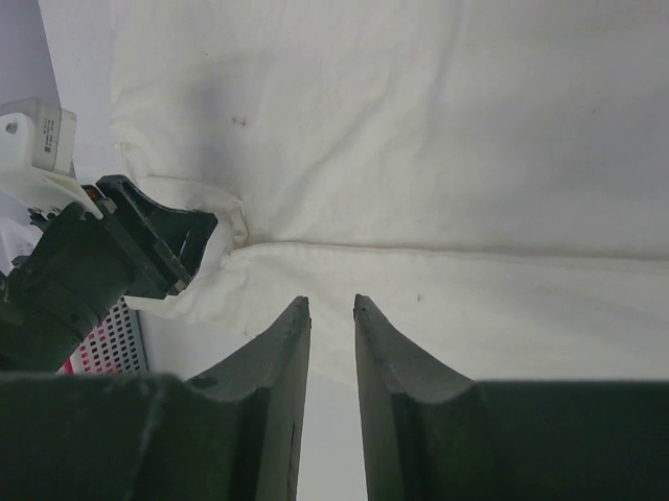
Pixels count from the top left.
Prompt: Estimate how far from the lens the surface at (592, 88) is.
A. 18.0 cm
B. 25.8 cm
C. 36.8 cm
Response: A.

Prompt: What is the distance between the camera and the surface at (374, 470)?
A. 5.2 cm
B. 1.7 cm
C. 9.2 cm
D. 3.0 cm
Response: C.

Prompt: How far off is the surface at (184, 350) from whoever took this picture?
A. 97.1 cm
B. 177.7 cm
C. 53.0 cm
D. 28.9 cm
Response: C.

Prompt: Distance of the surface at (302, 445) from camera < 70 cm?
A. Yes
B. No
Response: A.

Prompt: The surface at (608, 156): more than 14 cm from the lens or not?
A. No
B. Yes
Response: B.

